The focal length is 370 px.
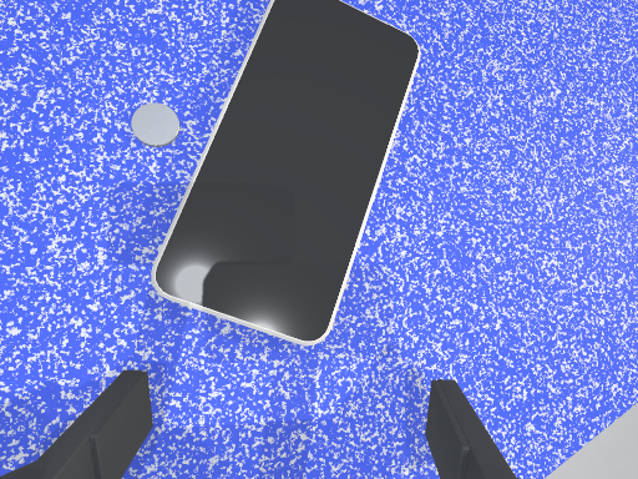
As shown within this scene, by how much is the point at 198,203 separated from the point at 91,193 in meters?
0.044

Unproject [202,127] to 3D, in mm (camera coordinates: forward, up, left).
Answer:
(163, 49, 51)

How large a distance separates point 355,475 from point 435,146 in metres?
0.156

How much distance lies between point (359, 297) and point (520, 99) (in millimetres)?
141

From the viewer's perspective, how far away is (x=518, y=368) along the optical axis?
17.9 centimetres

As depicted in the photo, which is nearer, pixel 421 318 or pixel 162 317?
pixel 162 317

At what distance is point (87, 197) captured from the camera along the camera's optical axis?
15.0 cm

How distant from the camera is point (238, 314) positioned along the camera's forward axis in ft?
0.485

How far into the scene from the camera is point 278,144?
16.1cm

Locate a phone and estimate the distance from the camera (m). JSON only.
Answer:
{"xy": [290, 171], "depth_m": 0.160}

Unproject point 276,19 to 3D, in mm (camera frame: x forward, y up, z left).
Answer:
(169, 100, 20)

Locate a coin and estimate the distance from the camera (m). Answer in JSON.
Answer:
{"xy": [155, 125], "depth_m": 0.157}

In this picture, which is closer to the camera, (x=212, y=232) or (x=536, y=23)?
(x=212, y=232)

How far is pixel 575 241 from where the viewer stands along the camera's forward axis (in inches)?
7.72

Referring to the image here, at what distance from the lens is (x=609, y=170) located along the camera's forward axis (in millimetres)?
208

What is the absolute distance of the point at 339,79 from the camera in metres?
0.171

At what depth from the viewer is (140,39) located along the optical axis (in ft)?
0.535

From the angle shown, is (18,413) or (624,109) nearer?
(18,413)

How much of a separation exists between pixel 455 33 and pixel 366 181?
4.09 inches
